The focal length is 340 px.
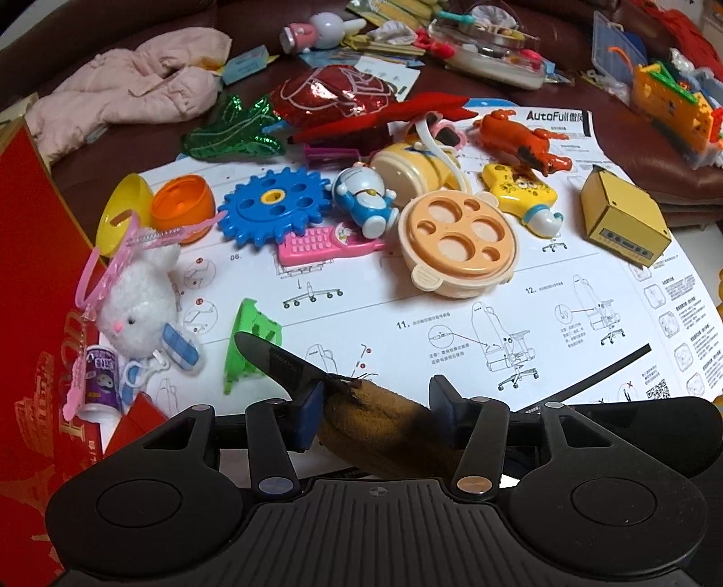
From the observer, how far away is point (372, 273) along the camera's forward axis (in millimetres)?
308

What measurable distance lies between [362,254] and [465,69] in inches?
24.64

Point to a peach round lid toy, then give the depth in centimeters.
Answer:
(459, 242), 27.9 centimeters

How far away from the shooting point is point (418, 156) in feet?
1.02

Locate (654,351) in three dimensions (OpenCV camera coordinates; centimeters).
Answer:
(31.7, 4.8, 28.4)

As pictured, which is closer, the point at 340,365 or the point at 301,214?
the point at 340,365

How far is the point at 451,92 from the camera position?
1.884ft

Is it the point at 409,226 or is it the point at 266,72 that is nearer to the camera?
the point at 409,226

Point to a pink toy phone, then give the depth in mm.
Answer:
(323,246), 304 mm

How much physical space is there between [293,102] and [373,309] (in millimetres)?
243

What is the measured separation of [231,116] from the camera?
0.33 m

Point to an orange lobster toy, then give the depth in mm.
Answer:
[524,138], 352 mm

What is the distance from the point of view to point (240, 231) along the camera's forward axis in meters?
0.30

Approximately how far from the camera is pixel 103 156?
43.6cm

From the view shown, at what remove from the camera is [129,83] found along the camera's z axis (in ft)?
1.61

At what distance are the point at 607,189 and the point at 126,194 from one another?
22.01 inches

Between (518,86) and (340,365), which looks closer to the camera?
(340,365)

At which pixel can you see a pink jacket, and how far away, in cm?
(136,86), 49.7 cm

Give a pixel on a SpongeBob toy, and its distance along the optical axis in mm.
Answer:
[522,192], 339 mm

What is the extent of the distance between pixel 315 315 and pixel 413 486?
9.21 inches

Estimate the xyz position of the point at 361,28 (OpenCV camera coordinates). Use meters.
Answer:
(-0.034, -0.709, 0.637)

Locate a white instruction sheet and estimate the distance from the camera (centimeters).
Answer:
[452, 325], 28.7 centimeters

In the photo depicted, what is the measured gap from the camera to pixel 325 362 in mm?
266
